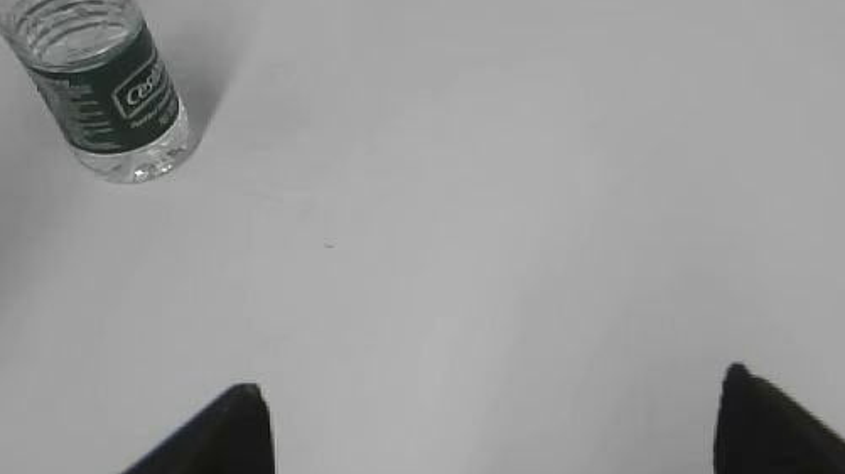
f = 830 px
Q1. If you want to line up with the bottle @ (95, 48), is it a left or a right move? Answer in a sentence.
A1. In this image, the bottle @ (95, 48) sits on the gripper's left.

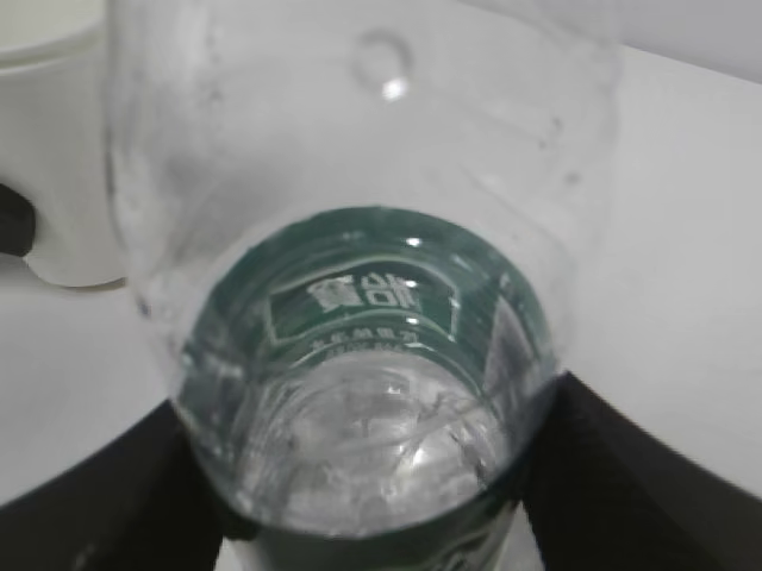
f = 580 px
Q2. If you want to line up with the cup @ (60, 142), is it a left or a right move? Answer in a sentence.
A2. In this image, the cup @ (60, 142) sits on the gripper's left.

